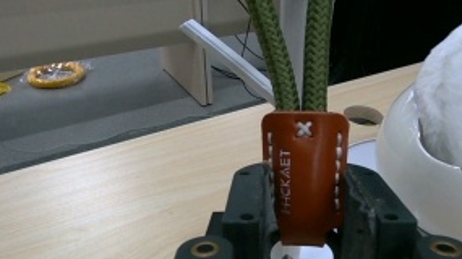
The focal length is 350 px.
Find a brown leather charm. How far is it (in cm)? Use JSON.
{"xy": [302, 135], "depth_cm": 9.8}
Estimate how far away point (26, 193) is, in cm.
29.6
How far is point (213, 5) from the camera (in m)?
1.502
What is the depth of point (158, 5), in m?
1.369
